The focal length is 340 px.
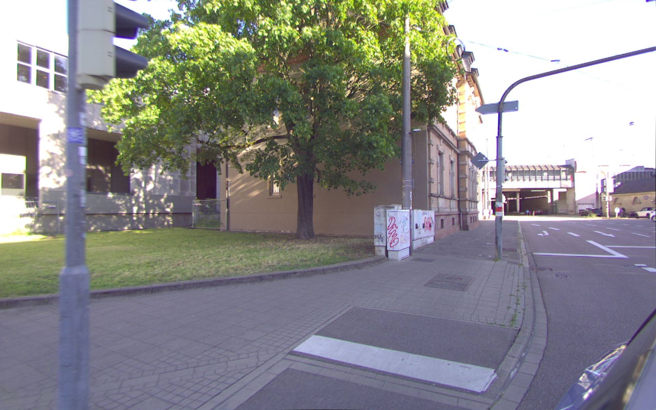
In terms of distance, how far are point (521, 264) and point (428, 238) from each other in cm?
480

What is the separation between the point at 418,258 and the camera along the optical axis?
9.86m

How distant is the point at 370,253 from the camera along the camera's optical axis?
9.86 metres

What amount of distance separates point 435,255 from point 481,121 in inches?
1102

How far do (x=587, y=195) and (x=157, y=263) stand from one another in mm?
83924

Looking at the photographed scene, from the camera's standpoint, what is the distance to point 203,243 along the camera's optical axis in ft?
41.3

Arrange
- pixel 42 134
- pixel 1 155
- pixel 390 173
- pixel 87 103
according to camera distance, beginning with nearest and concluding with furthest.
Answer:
1. pixel 87 103
2. pixel 390 173
3. pixel 42 134
4. pixel 1 155

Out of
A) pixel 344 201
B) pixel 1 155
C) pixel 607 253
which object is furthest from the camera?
pixel 1 155

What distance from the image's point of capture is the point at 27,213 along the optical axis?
61.4 feet

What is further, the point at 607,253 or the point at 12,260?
the point at 607,253

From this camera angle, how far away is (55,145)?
778 inches

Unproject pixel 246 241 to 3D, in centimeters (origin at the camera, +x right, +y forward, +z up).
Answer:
(-299, 1310, -149)

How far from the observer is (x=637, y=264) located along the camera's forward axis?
31.0 ft

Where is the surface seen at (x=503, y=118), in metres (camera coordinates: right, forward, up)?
(5.55, 10.48, 2.46)

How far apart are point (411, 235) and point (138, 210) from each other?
67.9ft

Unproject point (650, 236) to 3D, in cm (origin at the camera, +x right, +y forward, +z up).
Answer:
(1617, 1678, -171)

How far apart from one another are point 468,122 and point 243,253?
19392 mm

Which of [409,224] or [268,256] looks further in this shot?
[409,224]

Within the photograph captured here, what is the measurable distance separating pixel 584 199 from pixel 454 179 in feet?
215

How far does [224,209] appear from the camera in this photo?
2205 cm

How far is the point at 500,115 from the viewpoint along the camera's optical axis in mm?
10577

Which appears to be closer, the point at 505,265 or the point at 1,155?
the point at 505,265

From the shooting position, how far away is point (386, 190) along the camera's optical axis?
54.1ft
